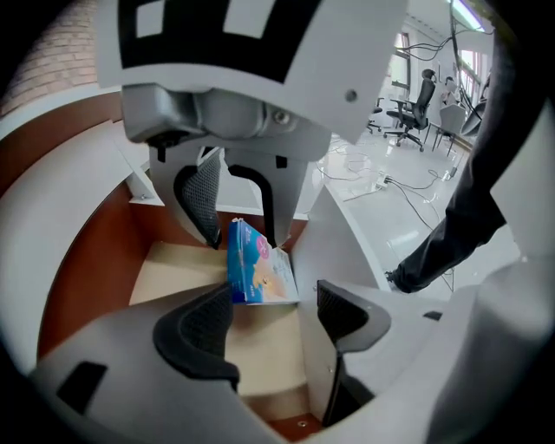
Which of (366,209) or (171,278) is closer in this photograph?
(171,278)

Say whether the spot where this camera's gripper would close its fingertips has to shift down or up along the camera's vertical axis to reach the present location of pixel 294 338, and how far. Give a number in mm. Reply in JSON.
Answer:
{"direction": "down", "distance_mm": 133}

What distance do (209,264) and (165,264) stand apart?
7.8cm

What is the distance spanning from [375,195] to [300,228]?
86.3 cm

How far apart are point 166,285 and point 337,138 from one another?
6.914 feet

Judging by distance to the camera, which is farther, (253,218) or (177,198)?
(253,218)

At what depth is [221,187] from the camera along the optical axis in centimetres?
71.8

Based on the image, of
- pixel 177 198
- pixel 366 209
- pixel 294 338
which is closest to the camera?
pixel 177 198

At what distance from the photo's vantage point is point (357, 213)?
0.707m

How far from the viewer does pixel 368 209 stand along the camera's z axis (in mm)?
705

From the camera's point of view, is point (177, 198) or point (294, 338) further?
point (294, 338)

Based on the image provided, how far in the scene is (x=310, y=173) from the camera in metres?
1.124

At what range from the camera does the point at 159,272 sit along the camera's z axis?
16.2 centimetres

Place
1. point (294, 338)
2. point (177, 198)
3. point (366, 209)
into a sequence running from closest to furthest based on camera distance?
point (177, 198), point (294, 338), point (366, 209)

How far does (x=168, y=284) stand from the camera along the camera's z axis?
0.516 ft

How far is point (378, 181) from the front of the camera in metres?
0.822

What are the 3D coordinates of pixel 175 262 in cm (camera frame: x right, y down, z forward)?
(-16.7, 7.2, 18.2)

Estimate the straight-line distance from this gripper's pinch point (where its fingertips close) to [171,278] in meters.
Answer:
0.185

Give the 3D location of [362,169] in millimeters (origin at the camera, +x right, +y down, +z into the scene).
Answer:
(760, -443, 981)

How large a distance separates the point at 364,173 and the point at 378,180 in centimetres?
15.3

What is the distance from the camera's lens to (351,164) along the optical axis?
1062mm

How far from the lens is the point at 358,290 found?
0.065m

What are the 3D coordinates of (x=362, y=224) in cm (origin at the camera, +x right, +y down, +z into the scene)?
(49.0, 2.4, 65.1)

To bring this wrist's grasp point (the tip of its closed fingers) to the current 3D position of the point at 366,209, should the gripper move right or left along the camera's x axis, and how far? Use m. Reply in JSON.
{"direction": "right", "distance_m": 0.553}

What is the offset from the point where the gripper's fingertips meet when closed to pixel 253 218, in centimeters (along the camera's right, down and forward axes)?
(-4.0, -5.6, 7.7)

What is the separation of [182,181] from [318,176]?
1123 mm

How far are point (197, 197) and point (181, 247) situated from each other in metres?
0.144
